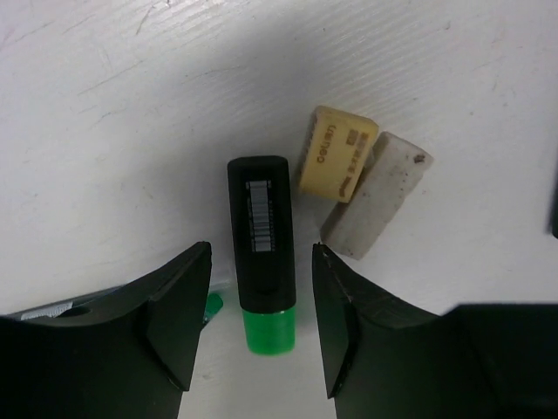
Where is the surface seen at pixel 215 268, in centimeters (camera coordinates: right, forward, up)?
(-2.8, 16.7, -2.7)

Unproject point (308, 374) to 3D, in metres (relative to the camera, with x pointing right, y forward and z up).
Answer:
(0.022, 0.212, -0.101)

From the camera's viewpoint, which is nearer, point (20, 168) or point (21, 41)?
point (21, 41)

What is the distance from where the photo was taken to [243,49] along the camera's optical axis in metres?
0.12

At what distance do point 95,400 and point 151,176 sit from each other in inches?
3.76

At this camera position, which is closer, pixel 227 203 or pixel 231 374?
pixel 227 203

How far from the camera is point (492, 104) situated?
0.13 metres

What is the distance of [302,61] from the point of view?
0.397ft

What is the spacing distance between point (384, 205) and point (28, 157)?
0.475 feet

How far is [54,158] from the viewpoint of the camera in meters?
0.14

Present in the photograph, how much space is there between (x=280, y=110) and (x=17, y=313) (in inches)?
6.72

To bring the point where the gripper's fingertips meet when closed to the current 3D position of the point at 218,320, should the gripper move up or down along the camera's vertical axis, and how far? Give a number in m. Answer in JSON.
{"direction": "down", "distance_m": 0.042}

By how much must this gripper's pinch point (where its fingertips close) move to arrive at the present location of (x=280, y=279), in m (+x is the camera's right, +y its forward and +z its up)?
(0.009, 0.004, -0.013)

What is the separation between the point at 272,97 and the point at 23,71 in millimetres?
88

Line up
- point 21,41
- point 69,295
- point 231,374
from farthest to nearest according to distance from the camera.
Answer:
point 231,374
point 69,295
point 21,41

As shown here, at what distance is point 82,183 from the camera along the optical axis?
14.2 centimetres

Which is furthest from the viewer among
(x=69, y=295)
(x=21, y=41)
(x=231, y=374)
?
(x=231, y=374)

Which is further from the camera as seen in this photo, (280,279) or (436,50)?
(280,279)

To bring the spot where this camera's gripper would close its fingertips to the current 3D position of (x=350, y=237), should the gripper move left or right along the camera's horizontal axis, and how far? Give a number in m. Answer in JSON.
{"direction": "right", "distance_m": 0.039}

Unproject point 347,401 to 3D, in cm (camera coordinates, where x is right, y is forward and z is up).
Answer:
(1.8, 8.2, -4.5)

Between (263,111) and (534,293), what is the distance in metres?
0.17

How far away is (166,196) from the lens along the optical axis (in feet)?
0.48

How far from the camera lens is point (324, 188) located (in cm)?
13.3

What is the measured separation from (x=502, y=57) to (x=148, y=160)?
13.8cm

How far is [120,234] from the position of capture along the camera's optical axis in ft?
0.51

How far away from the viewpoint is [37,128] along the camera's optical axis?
0.13 m

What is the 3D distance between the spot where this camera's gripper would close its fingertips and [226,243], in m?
0.02
